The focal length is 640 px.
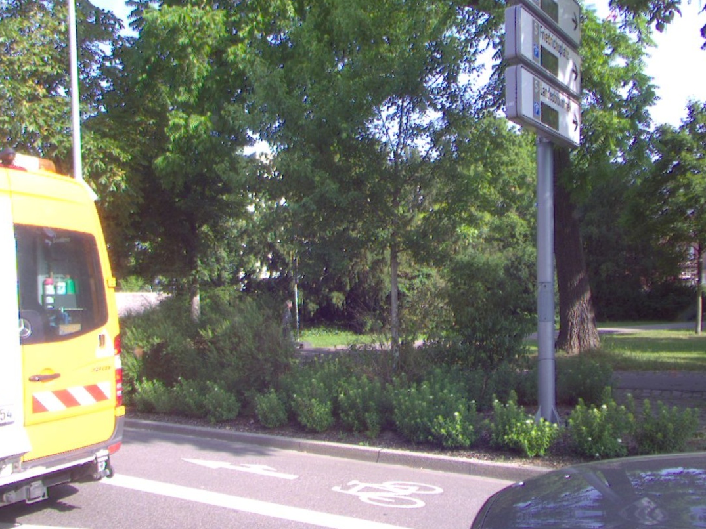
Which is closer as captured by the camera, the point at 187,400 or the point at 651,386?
the point at 187,400

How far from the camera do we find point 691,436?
19.5ft

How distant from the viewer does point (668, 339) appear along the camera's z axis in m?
23.9

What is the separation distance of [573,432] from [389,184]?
4754 mm

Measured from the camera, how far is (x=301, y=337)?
11.0 metres

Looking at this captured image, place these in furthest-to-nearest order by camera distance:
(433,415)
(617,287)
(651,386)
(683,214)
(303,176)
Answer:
(617,287) → (683,214) → (651,386) → (303,176) → (433,415)

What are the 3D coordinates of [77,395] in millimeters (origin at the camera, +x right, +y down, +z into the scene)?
(-2070, 945, 4738)

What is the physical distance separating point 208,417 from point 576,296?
10.3 meters

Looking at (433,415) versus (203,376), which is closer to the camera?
(433,415)

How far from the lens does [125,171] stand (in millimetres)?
13565

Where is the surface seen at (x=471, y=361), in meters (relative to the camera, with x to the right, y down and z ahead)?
(1.79, 1.42, 9.71)

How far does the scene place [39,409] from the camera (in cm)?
444

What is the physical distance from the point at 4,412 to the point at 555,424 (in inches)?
227

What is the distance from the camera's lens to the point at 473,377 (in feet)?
29.3

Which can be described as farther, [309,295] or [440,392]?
[309,295]

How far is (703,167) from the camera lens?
79.9 feet

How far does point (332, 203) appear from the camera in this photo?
9328 millimetres

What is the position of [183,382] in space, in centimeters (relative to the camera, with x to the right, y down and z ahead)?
(-232, 155, 866)

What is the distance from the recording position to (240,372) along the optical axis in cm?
860

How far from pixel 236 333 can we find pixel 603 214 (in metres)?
35.3

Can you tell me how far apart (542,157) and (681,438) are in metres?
3.34

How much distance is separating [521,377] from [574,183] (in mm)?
6469

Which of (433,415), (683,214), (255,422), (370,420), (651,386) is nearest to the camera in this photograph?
(433,415)
